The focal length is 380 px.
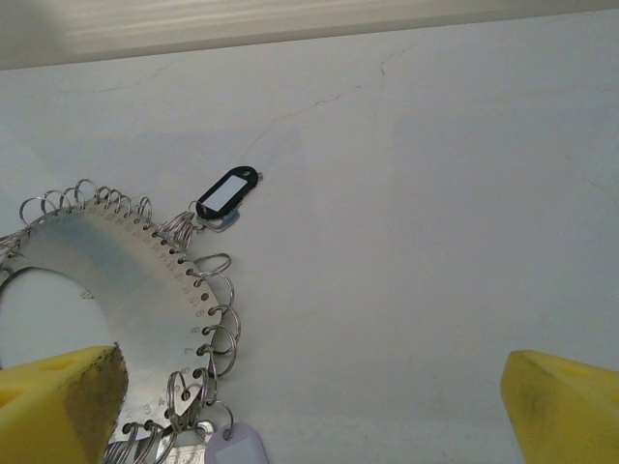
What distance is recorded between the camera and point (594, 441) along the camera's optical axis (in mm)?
65

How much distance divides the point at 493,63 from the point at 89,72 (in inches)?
15.35

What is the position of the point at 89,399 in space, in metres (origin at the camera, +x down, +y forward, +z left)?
(0.036, 0.080, 0.046)

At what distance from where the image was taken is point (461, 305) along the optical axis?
0.172 metres

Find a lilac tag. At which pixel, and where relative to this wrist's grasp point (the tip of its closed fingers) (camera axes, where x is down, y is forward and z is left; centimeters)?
(237, 448), offset (5.0, 5.3, 2.9)

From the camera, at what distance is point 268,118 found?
291mm

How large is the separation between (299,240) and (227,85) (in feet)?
0.637

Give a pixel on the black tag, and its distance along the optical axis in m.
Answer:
[228, 192], 0.237 m

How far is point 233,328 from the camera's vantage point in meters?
0.181

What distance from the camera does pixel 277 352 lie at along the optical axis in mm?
170

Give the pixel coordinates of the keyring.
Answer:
(116, 275)

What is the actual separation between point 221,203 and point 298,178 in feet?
0.165

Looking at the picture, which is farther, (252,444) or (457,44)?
(457,44)

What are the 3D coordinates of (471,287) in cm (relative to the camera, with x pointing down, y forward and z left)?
(2.6, 17.8, -7.7)

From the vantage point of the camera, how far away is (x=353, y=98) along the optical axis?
0.963 ft

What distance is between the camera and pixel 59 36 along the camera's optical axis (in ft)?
1.406

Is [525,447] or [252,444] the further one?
[252,444]

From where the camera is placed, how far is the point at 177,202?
0.796 ft

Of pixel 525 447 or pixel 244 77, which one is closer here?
pixel 525 447

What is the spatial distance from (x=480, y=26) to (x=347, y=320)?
31.5 cm
